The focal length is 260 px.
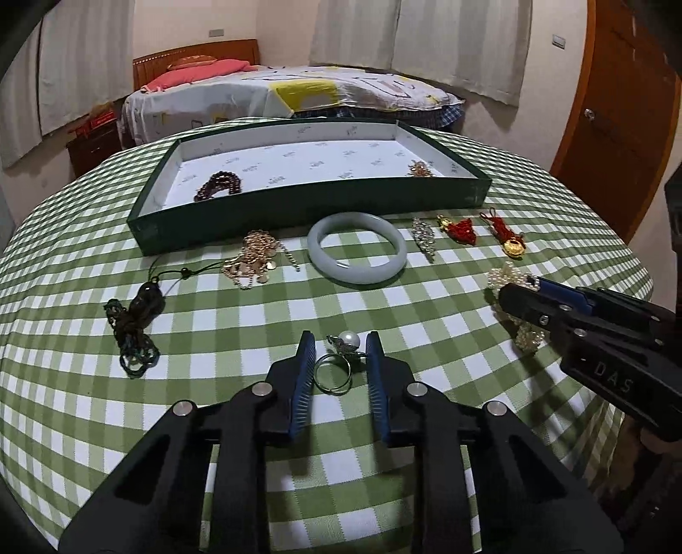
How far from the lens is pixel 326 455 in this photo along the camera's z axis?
92 mm

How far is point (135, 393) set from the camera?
96 mm

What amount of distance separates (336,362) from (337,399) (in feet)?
0.063

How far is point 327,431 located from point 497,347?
0.109 meters

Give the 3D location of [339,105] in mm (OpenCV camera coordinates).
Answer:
(-3, -479, 635)

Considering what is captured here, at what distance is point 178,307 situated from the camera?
0.450ft

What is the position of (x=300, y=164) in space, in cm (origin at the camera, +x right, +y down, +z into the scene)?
(-4.6, -12.7, 28.1)

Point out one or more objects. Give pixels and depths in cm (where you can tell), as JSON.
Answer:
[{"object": "dark green tray", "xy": [307, 205], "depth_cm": 18.6}, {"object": "dark bead bracelet", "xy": [218, 184]}, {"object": "dark cord pendant", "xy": [137, 315]}, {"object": "crystal brooch", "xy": [424, 235], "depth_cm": 19.6}, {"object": "jade bangle", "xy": [357, 248]}, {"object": "gold charm", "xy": [510, 241], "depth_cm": 20.1}]

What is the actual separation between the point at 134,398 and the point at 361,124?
0.410m

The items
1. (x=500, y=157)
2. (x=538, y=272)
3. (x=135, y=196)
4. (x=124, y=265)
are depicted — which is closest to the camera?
(x=124, y=265)

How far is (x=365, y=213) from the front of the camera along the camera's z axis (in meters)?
0.199

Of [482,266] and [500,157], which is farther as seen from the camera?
[500,157]

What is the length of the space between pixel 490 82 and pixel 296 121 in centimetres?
156.2

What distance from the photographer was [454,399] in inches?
4.43

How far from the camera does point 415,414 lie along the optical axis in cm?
6.9

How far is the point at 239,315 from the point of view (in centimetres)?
13.9

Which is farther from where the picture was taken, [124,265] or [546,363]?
[124,265]

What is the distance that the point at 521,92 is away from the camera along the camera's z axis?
102.6 cm
